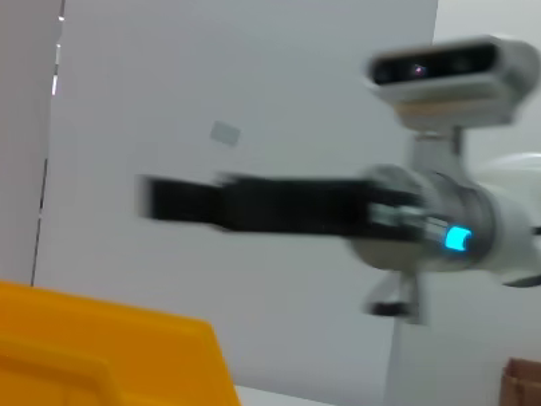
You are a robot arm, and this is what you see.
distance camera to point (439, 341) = 2.711 m
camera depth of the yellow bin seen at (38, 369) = 0.448 m
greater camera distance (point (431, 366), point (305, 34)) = Point (431, 366)
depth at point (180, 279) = 0.879 m
